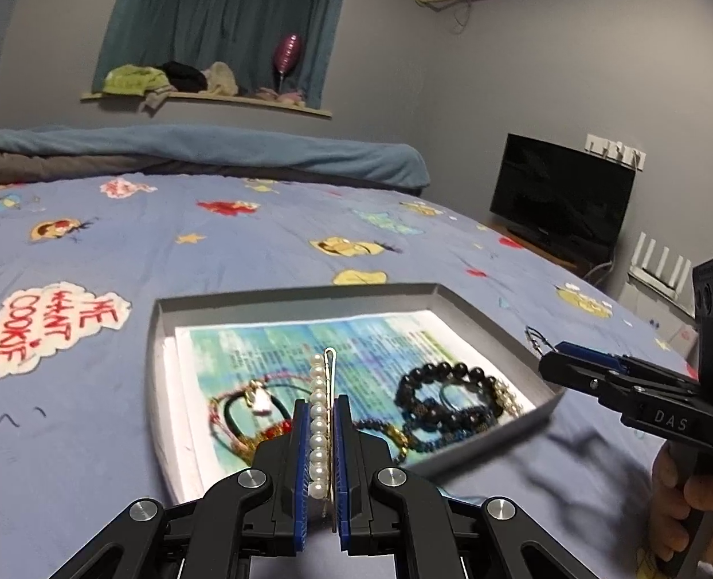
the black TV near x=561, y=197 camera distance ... 1378 mm
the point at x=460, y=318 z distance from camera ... 367 mm
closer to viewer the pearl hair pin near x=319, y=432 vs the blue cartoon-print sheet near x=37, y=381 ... The pearl hair pin
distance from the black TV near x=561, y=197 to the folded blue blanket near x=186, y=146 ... 1509 mm
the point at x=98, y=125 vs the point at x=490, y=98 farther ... The point at x=490, y=98
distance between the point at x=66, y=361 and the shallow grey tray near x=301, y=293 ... 212 mm
